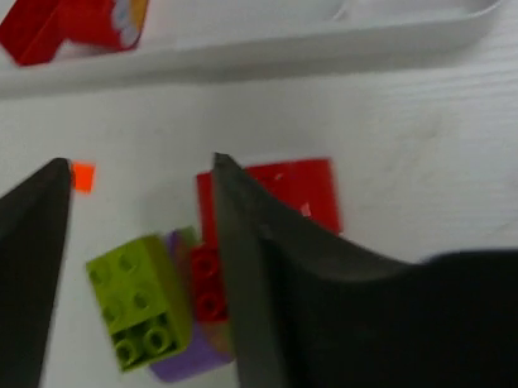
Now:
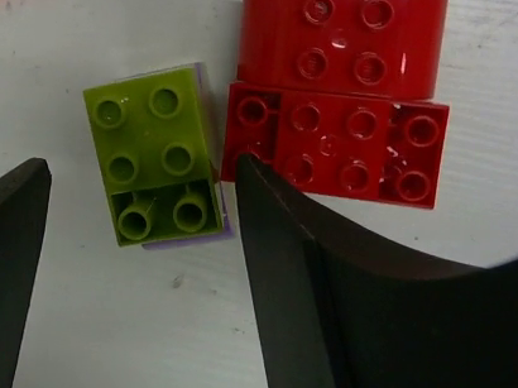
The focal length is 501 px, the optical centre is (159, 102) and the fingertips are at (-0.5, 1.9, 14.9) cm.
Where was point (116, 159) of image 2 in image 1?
[106, 308]
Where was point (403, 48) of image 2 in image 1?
[306, 199]
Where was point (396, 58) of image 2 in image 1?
[300, 207]
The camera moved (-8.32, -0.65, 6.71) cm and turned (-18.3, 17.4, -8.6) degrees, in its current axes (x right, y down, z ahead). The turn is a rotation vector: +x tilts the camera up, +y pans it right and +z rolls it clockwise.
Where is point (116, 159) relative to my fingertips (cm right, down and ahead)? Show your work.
Same point in image 1: (106, 308)
Lens distortion: small
Corrected for the turn = (106, 308) rotated by (18.3, -17.4, 8.6) degrees = (-68, 125)
Parallax in x = -68 - 116 = -184 px
Pixels from centre = -68 - 159 = -227 px
Depth = (focal length · move right - pixels from centre · move ahead) / parallax = (501 · (-8.32) - (-227) · 6.71) / (-184) = (-4168.32 - (-1523.17)) / (-184) = -2645.15 / (-184) = 14.4 cm
Right of the camera = (x - centre x) · depth / focal length = (116 - 159) · 14.4 / 501 = -1.2 cm
Down from the camera = (y - centre y) · depth / focal length = (159 - 102) · 14.4 / 501 = 1.6 cm
Offset = (right, down, depth) - fingertips = (-1.2, 1.6, 14.4) - (-0.5, 1.9, 14.9) = (-0.7, -0.3, -0.5) cm
Between the fingers? yes
